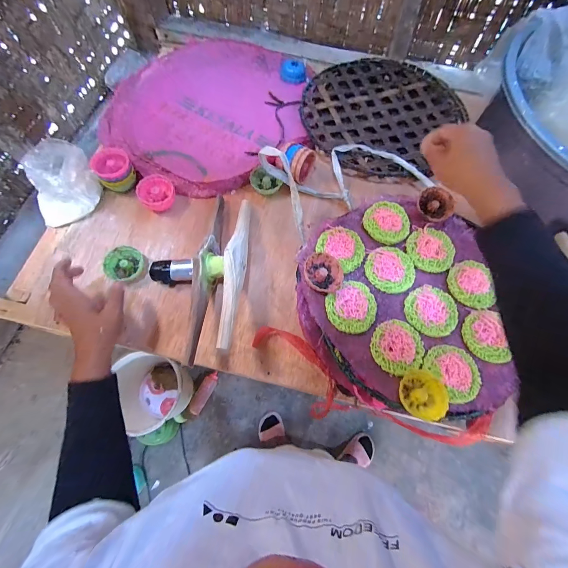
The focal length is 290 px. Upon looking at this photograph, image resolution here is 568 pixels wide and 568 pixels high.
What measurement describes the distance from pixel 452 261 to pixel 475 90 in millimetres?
515

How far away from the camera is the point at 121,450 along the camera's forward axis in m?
0.408

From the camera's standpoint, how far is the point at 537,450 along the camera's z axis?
20.9 cm

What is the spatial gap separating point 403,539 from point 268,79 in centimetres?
79.1

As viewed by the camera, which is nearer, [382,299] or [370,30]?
[382,299]

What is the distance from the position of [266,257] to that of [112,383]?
301 mm

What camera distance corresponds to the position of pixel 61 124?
0.708 m

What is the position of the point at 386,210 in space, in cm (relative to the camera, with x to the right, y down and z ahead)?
(17.8, -12.7, 49.6)

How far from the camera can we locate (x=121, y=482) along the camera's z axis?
0.401 m

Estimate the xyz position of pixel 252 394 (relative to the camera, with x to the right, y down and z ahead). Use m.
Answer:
(-0.141, 0.494, 1.276)

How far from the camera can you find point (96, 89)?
77.3 centimetres

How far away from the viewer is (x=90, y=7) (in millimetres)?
695

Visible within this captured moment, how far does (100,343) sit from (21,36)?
68.1 centimetres

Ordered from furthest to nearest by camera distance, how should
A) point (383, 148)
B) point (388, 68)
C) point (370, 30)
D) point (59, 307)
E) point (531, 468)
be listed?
1. point (370, 30)
2. point (388, 68)
3. point (383, 148)
4. point (59, 307)
5. point (531, 468)

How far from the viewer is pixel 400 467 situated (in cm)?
119.1

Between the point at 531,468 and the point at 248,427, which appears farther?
the point at 248,427

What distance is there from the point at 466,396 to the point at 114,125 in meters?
0.801

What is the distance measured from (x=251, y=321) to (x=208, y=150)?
0.345m

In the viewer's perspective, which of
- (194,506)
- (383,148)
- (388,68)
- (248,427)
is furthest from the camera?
(248,427)

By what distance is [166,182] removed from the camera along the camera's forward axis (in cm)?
52.5

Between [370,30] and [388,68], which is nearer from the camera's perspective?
[388,68]

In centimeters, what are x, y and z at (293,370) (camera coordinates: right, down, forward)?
(1.4, 13.5, 44.5)

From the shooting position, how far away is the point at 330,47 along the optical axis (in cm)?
81.4
